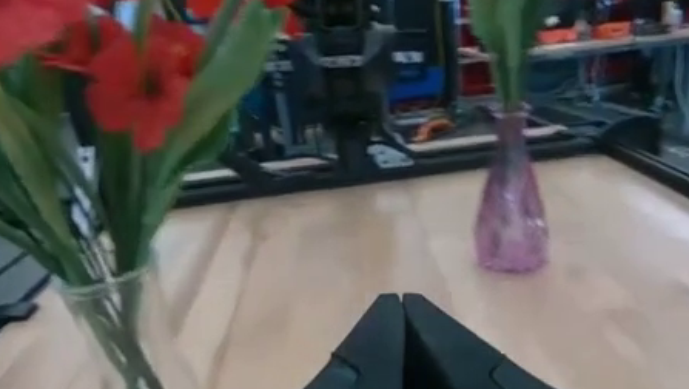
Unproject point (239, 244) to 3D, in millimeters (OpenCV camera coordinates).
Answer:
(-122, 59, 580)

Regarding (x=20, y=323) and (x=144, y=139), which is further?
(x=20, y=323)

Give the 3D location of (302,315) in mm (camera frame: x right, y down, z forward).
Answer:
(-36, 104, 422)

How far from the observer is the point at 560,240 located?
0.49 metres

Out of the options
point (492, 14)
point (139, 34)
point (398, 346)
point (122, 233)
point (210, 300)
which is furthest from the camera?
point (210, 300)

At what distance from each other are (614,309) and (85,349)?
1.425 feet

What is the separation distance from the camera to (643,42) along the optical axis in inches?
110.46

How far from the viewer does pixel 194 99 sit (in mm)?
191

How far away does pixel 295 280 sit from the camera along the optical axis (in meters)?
0.48

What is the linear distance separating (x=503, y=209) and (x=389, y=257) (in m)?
0.13

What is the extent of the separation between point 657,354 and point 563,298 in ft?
0.27

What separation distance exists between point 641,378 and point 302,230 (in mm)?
386

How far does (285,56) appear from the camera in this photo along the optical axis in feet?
1.81

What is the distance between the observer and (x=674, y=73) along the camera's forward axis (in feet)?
10.86

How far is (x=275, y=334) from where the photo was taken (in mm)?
400

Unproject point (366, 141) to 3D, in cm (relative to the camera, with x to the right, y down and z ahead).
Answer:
(3.1, -7.5, 71.5)

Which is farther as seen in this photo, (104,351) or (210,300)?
(210,300)

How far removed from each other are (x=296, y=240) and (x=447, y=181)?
0.24 m

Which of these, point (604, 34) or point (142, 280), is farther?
point (604, 34)

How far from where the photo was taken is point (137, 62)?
0.581 feet

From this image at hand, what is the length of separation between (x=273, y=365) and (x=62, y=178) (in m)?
0.23

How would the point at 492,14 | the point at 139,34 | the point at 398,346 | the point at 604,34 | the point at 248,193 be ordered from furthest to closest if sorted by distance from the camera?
the point at 604,34 > the point at 248,193 > the point at 492,14 > the point at 139,34 > the point at 398,346

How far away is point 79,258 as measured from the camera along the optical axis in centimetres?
19.9
